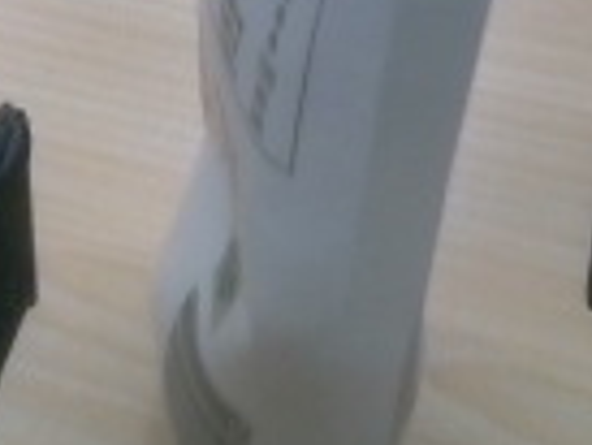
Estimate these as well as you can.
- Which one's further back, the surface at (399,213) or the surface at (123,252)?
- The surface at (123,252).
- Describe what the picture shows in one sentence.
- A blurry close-up shows a tall white or light grey object with dark markings on a light wood-grain surface, with dark gripper parts at the left and right edges.
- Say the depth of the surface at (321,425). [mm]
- I'd estimate 117 millimetres.
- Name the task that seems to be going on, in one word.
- Grasping
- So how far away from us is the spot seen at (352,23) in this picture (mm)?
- Close to 82 millimetres.
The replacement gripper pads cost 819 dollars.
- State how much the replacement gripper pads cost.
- 819 dollars
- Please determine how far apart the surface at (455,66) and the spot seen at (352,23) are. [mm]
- Around 10 millimetres.
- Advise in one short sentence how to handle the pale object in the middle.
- Close the gripper gently on its two sides and keep it steady while lifting.
